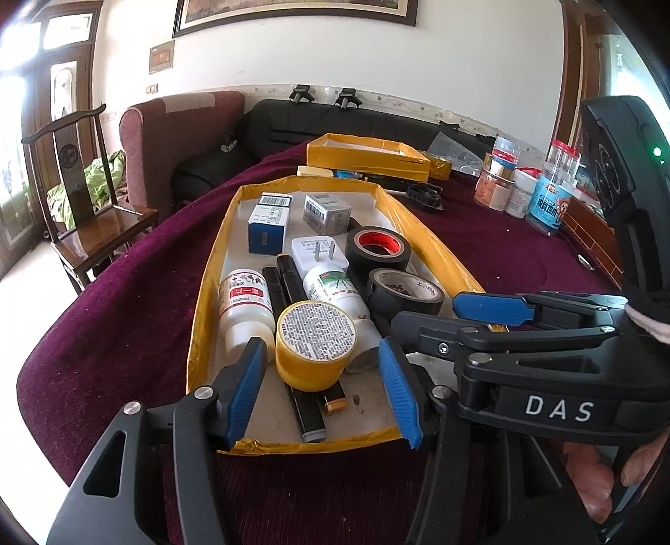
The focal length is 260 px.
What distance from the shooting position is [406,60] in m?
1.20

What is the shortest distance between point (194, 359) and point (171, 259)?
14.8 centimetres

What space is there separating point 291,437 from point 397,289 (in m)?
0.12

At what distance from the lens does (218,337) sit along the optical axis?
0.15 meters

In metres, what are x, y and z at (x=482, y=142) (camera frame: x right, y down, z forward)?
(1.083, -0.895, 1.323)

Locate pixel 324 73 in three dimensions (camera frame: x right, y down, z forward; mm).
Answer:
(21, -1375, 1367)

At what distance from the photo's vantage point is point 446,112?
1357mm

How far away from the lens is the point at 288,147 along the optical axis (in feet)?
4.83

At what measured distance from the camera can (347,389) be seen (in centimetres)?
14.9

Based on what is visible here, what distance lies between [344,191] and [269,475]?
320mm

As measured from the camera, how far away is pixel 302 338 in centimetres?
12.0

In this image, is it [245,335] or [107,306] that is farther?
[107,306]

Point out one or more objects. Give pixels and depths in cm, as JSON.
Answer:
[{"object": "shallow yellow-taped tray", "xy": [212, 268], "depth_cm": 17.4}, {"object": "white plug adapter", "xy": [312, 251], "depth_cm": 22.0}, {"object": "yellow jar", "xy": [314, 350], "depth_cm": 11.6}]

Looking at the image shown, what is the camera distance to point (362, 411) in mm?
139

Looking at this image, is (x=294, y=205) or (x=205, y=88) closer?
(x=294, y=205)

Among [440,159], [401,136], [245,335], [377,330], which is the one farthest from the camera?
[401,136]

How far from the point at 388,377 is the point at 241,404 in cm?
5.7

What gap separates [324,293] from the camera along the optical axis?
0.573ft
